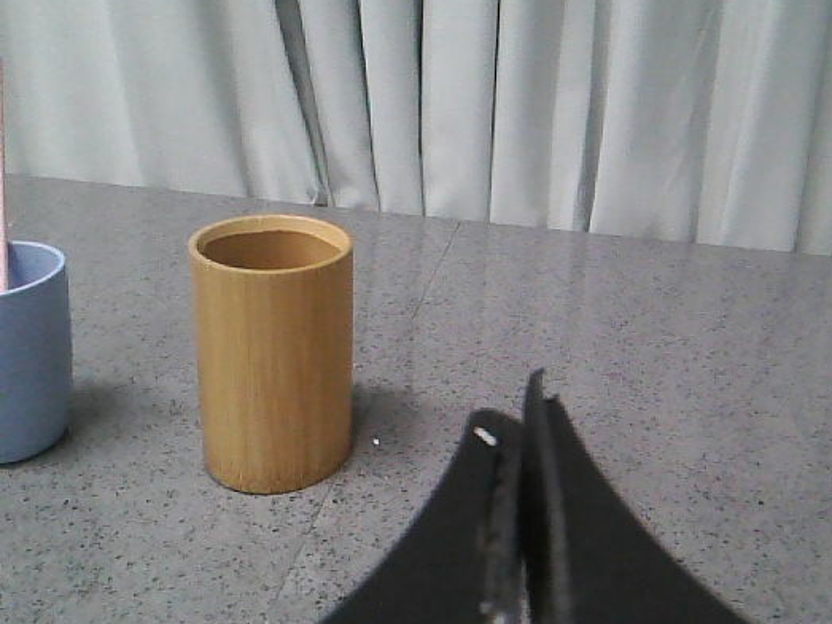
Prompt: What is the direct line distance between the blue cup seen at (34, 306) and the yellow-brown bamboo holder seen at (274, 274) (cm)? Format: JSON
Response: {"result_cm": 13.5}

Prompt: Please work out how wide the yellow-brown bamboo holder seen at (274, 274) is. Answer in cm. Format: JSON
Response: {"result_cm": 7.7}

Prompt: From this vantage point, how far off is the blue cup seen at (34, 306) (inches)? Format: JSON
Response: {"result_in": 15.8}

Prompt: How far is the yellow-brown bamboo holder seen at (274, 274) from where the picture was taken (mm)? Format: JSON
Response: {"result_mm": 372}

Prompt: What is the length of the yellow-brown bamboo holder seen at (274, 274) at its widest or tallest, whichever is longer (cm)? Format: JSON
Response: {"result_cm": 15.0}

